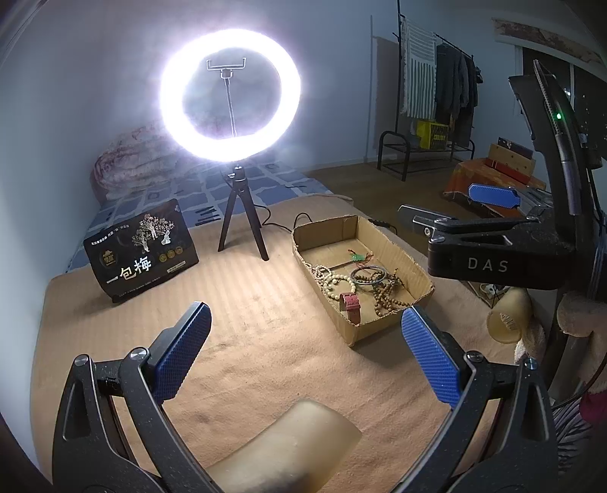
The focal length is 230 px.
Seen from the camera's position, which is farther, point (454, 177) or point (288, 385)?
point (454, 177)

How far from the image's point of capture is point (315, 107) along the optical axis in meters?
1.719

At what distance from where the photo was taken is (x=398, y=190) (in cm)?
165.9

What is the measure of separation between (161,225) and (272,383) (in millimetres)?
370

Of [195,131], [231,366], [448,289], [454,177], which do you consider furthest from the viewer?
[454,177]

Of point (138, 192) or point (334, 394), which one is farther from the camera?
point (138, 192)

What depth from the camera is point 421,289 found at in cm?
36.9

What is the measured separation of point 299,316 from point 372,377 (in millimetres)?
159

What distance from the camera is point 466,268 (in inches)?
3.49

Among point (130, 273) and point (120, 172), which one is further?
point (120, 172)

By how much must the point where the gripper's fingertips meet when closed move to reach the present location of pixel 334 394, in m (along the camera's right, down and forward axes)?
(0.041, 0.174, 0.134)

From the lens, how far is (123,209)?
2.600 feet

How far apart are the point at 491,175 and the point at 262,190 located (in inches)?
61.47

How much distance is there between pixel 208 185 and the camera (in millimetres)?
938

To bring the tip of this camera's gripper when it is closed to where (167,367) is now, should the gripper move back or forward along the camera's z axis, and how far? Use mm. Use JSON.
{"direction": "back", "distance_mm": 63}

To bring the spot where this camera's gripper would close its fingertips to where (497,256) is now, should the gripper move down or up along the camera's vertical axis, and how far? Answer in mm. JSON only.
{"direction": "up", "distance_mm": 27}

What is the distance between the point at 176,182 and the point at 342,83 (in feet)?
5.216

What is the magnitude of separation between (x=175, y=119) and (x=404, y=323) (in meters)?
0.433

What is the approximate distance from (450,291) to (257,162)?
3.568 feet

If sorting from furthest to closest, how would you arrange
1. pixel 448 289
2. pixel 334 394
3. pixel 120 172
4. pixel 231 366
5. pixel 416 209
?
pixel 120 172
pixel 448 289
pixel 231 366
pixel 334 394
pixel 416 209

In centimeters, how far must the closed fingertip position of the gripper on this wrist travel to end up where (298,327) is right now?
25.3

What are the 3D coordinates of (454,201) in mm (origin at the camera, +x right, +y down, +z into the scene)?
(1133, -285, 1487)

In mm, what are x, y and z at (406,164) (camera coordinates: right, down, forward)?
(845, -621, 1737)

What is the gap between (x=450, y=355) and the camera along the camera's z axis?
68 mm

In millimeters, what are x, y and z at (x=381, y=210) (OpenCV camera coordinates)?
(484, -181, 1394)

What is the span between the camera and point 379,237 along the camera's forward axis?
0.471 meters

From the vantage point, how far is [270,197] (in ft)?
2.591
